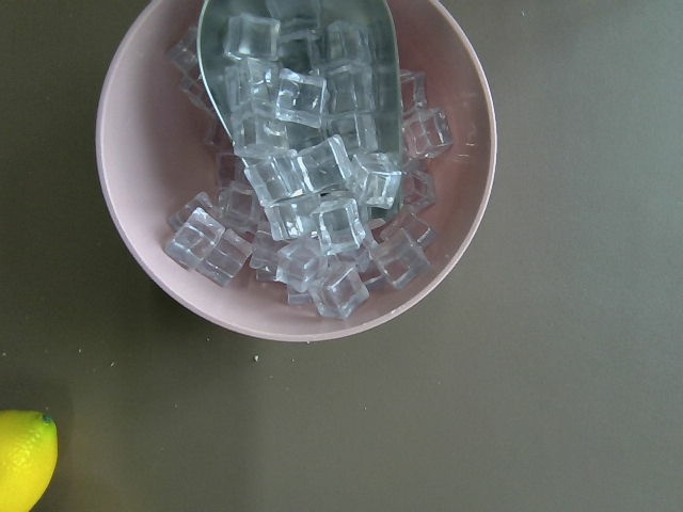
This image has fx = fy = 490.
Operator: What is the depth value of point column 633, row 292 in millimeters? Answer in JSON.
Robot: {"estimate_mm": 354}
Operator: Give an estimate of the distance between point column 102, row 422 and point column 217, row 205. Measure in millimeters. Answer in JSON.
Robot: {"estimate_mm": 173}
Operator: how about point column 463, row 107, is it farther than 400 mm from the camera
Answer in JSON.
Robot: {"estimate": false}
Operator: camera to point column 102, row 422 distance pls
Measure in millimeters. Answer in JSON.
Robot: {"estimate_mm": 341}
